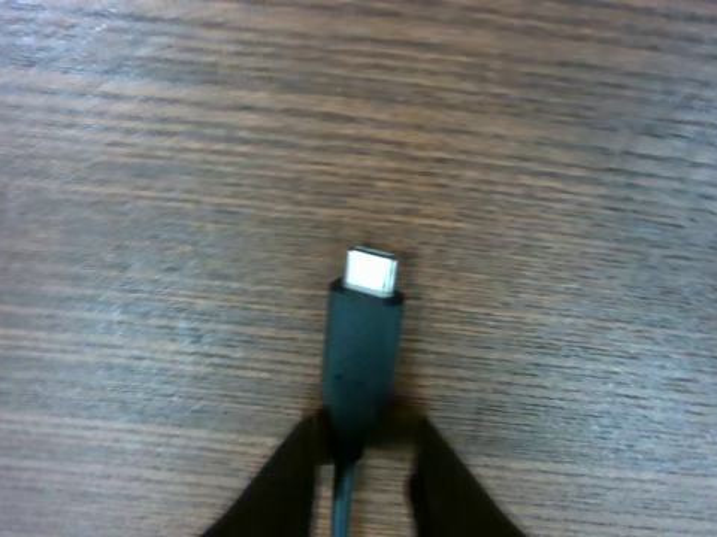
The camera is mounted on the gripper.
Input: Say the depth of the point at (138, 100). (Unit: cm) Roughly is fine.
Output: 7 centimeters
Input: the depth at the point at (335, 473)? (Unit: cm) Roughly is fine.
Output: 9 centimeters
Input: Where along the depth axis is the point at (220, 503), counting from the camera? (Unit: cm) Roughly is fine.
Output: 10 centimeters
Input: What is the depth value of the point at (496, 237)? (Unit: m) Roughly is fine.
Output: 0.07 meters
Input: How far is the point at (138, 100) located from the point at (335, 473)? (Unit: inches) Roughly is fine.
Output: 3 inches
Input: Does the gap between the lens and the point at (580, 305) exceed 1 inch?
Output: yep
